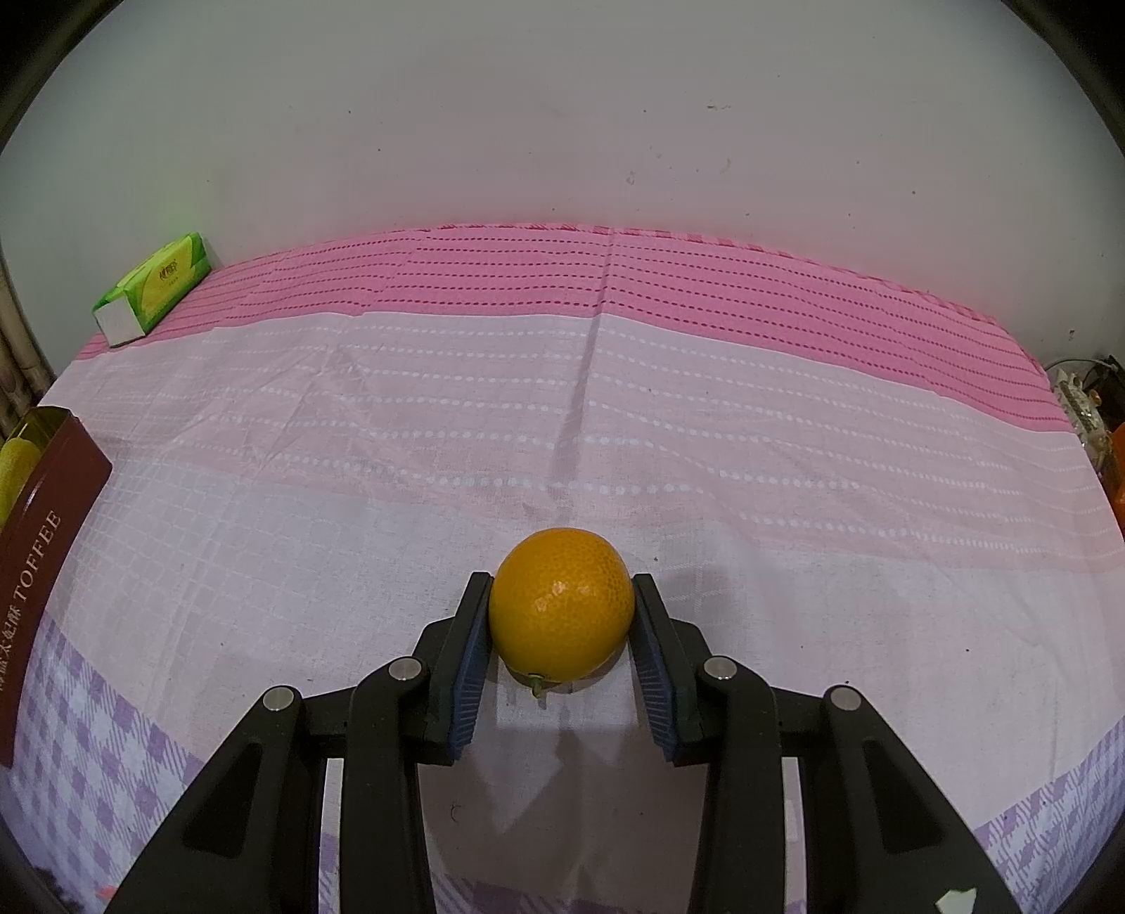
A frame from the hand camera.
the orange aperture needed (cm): 3.6
